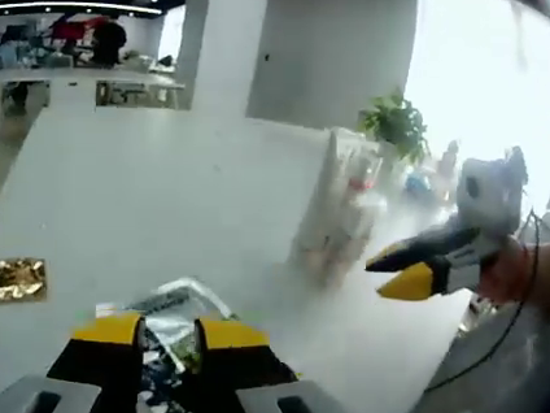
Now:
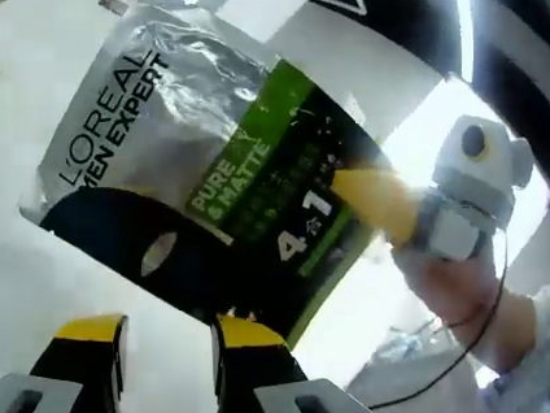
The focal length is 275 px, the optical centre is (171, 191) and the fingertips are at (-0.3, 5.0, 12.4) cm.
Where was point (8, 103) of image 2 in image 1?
[66, 291]
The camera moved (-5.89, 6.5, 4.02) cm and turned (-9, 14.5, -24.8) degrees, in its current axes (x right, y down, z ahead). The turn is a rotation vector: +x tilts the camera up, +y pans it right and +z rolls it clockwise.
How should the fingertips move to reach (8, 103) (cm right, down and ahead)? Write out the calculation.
In image 1: (66, 291)
Lens distortion: too large to triangulate
Estimated depth ≈ 18.0 cm
Right of the camera ≈ -12.8 cm
Down from the camera ≈ -6.9 cm
Offset = (right, down, depth) − fingertips = (-12.8, -6.9, 18.0) − (-0.3, 5.0, 12.4) = (-12.5, -11.9, 5.6) cm
Between the fingers? no
